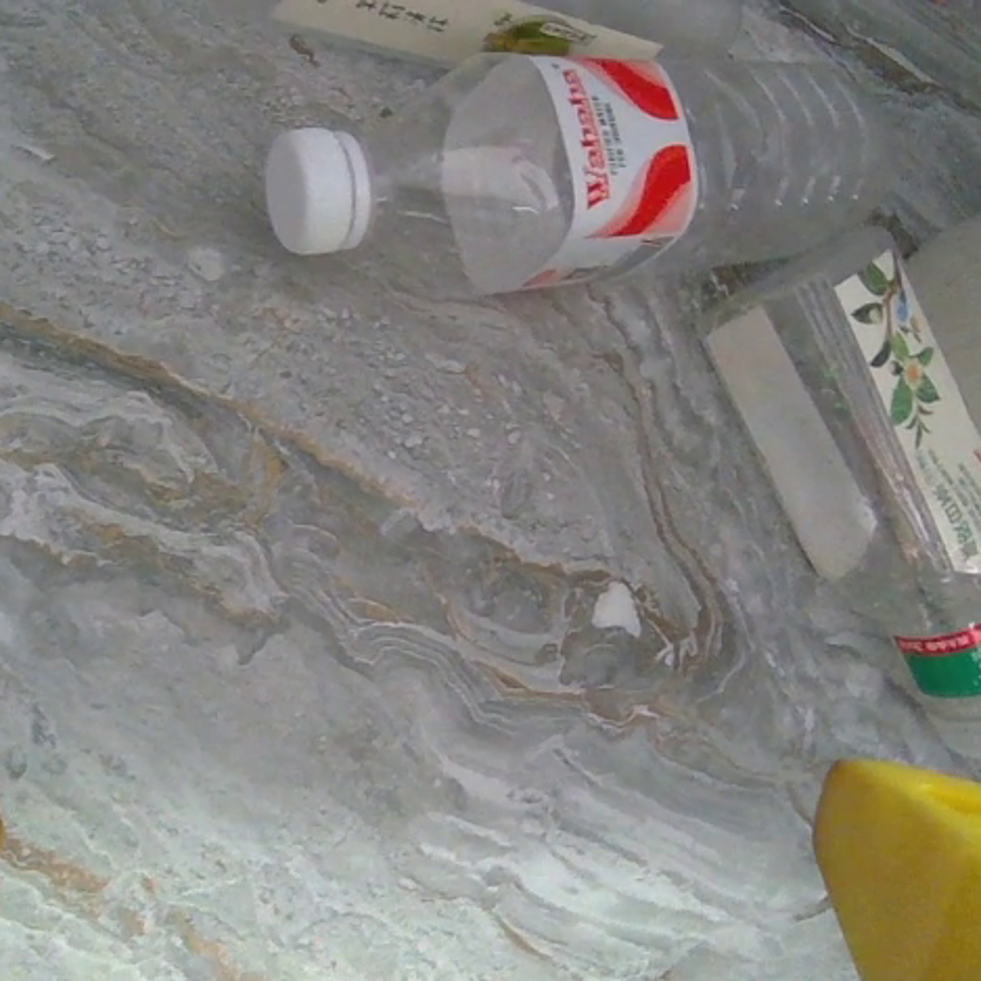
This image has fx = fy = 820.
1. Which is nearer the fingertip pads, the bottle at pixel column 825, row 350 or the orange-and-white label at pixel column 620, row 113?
the orange-and-white label
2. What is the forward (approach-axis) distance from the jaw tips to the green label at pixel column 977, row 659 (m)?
approx. 0.180 metres
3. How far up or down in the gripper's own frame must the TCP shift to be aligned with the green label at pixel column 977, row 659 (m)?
0.110 metres down
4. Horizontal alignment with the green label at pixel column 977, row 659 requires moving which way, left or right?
right
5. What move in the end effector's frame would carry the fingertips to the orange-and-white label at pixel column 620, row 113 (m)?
0.062 metres right, then 0.072 metres up, then 0.191 metres forward
